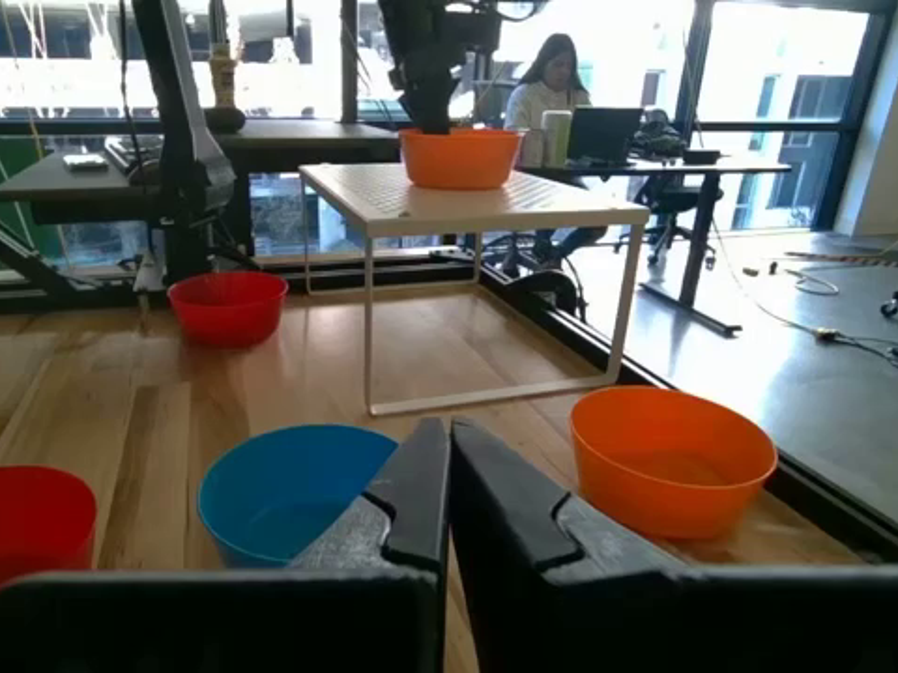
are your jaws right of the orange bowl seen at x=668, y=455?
No
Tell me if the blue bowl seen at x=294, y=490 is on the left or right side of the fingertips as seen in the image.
left
